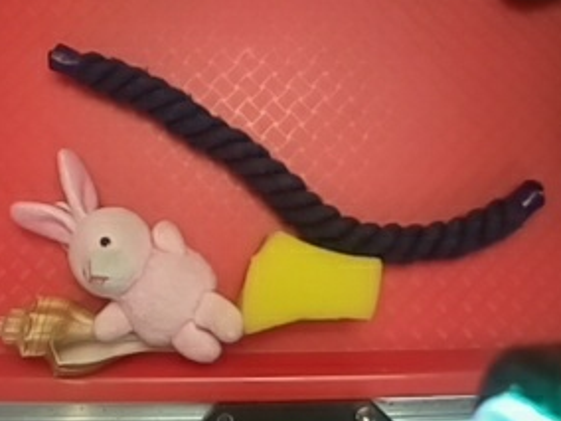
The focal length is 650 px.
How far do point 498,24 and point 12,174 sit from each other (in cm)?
23.7

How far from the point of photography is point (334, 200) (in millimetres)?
298

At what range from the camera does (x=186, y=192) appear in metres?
0.294

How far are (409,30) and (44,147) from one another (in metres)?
0.178

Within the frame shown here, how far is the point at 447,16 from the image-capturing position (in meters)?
0.310

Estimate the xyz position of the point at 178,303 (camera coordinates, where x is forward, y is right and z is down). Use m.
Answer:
(0.266, -0.042, 0.038)

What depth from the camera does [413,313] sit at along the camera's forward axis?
11.68 inches

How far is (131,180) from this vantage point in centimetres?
29.3

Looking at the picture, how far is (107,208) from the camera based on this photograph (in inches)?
10.99

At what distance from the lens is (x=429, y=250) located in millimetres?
288

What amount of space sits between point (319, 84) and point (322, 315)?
107 mm

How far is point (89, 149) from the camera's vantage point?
293mm

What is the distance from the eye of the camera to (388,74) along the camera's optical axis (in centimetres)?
30.6

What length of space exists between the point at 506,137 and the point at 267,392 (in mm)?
160

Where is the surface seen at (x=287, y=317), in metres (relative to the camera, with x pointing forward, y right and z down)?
(0.270, 0.003, 0.044)

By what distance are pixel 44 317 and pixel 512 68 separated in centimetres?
24.0

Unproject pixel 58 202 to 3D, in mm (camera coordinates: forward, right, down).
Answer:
(289, -100, -4)

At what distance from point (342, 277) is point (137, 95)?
122 millimetres
